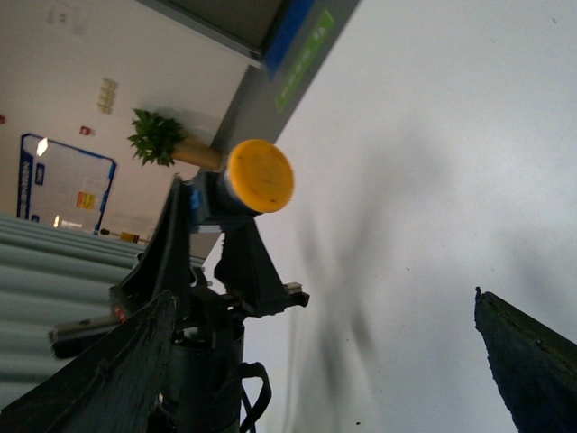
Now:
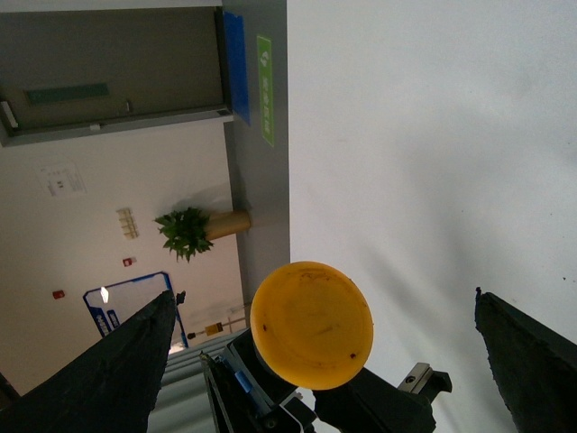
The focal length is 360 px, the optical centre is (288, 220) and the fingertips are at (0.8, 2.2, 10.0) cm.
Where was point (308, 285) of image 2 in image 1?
[270, 156]
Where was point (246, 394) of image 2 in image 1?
[191, 210]
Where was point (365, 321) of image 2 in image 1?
[288, 192]
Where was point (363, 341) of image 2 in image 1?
[282, 198]
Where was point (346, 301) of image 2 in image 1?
[284, 177]
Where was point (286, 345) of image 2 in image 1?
[244, 172]
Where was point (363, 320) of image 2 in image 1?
[287, 191]
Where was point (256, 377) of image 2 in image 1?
[208, 196]
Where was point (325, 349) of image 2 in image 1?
[262, 188]
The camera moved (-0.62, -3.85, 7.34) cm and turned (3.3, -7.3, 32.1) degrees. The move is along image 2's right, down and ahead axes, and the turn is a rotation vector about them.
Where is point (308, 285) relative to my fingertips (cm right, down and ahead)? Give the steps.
Match in image 1: (270, 156)
Lens distortion: small
Corrected for the turn = (270, 156) rotated by (-3.3, 7.3, -32.1) degrees = (288, 183)
Shift in y = 183 − 285 = -102 px
Pixels from centre = 183 − 220 = -37 px
Depth = (focal length × move down − pixels from centre × move ahead) / shift = (360 × (-3.85) − (-37) × 7.34) / (-102) = (-1386 − (-271.58)) / (-102) = -1114.42 / (-102) = 10.9 cm
Right of the camera = (x − centre x) × depth / focal length = (308 − 288) × 10.9 / 360 = 0.6 cm
Down from the camera = (y − centre y) × depth / focal length = (285 − 220) × 10.9 / 360 = 2.0 cm
Offset = (right, down, depth) − fingertips = (0.6, 2.0, 10.9) − (0.8, 2.2, 10.0) = (-0.2, -0.2, 0.9) cm
Between the fingers? maybe
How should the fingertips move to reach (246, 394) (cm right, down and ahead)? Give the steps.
Match in image 1: (191, 210)
Lens distortion: small
Corrected for the turn = (191, 210) rotated by (-3.3, 7.3, -32.1) degrees = (251, 269)
Shift in y = 269 − 394 = -125 px
Pixels from centre = 269 − 220 = 49 px
Depth = (focal length × move down − pixels from centre × move ahead) / shift = (360 × (-3.85) − 49 × 7.34) / (-125) = (-1386 − 359.66) / (-125) = -1745.66 / (-125) = 14.0 cm
Right of the camera = (x − centre x) × depth / focal length = (246 − 288) × 14.0 / 360 = -1.6 cm
Down from the camera = (y − centre y) × depth / focal length = (394 − 220) × 14.0 / 360 = 6.8 cm
Offset = (right, down, depth) − fingertips = (-1.6, 6.8, 14.0) − (0.8, 2.2, 10.0) = (-2.4, 4.6, 4.0) cm
Between the fingers? no
